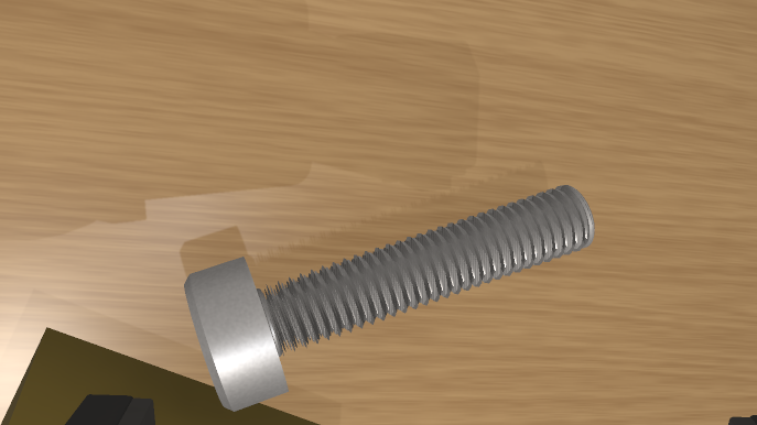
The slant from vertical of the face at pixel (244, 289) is 36°.
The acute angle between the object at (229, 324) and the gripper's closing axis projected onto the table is 16°.
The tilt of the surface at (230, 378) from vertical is 82°.
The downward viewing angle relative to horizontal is 68°.
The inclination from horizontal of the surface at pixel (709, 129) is 0°.
